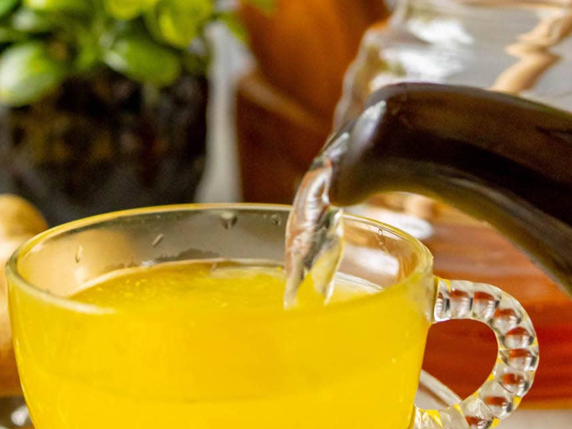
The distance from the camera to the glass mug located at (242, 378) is 458 millimetres.
